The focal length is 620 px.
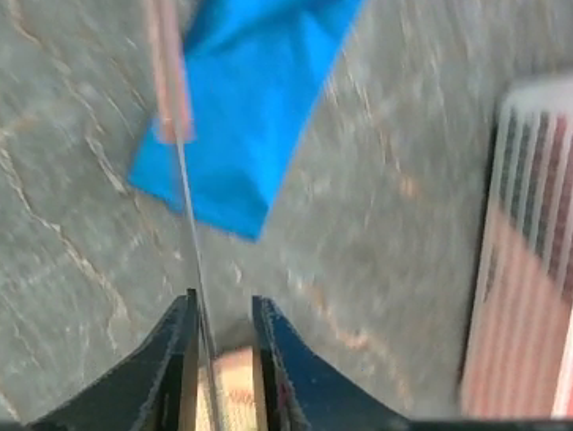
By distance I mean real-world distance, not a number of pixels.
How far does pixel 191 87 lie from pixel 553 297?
10.92 inches

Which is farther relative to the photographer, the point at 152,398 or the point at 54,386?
the point at 54,386

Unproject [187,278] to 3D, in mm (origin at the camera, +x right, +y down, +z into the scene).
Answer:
(-55, 35, 336)

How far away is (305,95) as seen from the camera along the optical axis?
33.4cm

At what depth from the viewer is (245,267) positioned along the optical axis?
359mm

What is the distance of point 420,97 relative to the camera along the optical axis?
412 millimetres

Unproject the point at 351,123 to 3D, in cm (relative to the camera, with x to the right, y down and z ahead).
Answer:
(3.8, -5.5, 37.9)

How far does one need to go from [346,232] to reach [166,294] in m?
0.13

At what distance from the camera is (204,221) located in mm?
314

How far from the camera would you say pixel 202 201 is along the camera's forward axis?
0.31 m

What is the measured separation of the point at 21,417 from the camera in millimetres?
296

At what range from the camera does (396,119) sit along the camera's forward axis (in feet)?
1.32

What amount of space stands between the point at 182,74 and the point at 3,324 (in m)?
0.14

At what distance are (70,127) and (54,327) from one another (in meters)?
0.10

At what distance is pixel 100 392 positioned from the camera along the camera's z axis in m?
0.09

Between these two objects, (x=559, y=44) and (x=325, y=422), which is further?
(x=559, y=44)

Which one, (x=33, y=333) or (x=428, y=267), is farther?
(x=428, y=267)

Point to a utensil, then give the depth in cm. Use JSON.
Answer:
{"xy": [160, 16], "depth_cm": 28.5}
